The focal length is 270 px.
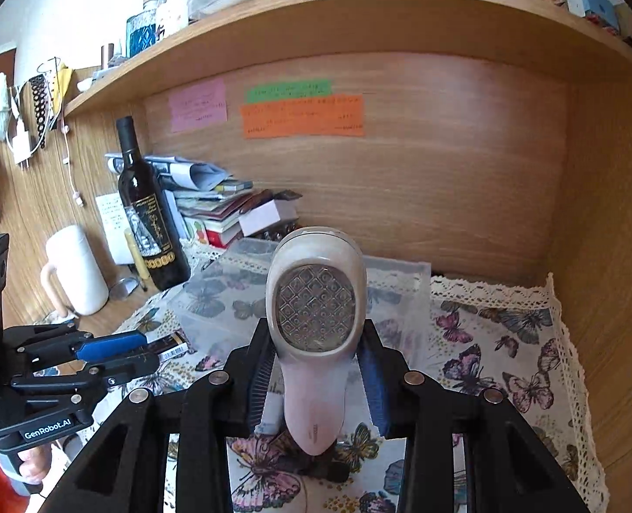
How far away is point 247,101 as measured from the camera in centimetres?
38.4

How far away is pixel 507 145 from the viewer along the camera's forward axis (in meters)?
0.284

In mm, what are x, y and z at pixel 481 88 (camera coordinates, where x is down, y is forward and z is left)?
(-227, 260, -223)

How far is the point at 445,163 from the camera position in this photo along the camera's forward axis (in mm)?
338

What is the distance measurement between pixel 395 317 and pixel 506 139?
11.62 inches

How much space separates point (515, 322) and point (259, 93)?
50.9cm

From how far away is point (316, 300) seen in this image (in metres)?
0.093

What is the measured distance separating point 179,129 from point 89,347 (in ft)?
1.538

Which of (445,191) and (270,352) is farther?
(445,191)

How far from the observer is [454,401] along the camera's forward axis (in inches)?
2.66

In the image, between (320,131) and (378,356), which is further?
(320,131)

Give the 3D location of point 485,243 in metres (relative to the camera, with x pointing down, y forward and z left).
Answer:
(-0.021, 0.369, -0.271)

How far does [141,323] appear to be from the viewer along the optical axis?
1.069 feet

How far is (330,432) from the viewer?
12.5 centimetres

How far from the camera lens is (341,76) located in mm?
321

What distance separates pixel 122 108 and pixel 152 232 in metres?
0.313

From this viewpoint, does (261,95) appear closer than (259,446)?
No

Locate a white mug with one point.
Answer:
(76, 273)
